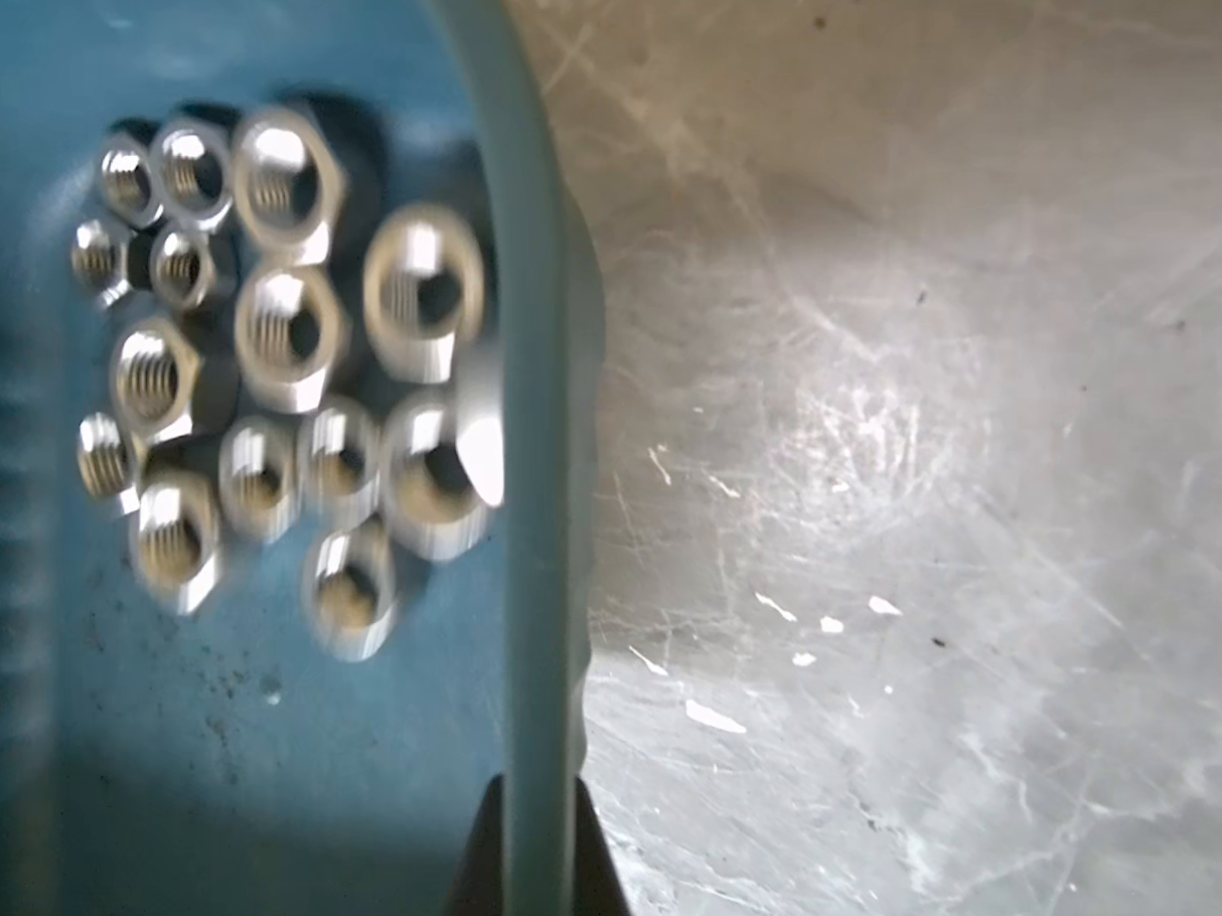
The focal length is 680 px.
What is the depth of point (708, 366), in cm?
14.6
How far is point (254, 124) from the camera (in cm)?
12.5
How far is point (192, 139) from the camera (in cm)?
13.4
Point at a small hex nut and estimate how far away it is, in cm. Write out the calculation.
Location: (170, 390)
Edges: (115, 344), (210, 432)
Apparent size = sqrt((210 - 115)^2 + (432 - 344)^2) = 129 px
Physical size ≈ 2.7 cm
Depth = focal length * physical size / apparent size = 680 * 2.7 / 129 = 14.2 cm
